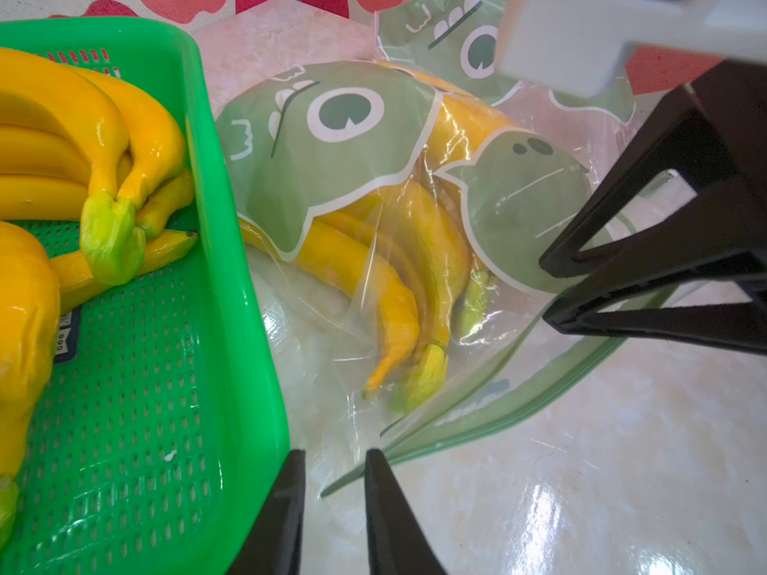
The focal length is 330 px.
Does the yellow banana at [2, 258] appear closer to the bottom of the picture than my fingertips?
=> no
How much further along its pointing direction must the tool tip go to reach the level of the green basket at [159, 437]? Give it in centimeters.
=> 6.4 centimeters
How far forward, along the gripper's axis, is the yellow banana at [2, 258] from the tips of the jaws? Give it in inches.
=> 3.4 inches
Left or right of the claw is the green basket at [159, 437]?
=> left
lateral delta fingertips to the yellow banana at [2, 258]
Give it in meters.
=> 0.165 meters to the left
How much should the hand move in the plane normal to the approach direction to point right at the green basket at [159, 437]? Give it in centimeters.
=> 10.1 centimeters to the left; 6.9 centimeters down
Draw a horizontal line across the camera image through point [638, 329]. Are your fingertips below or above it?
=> below
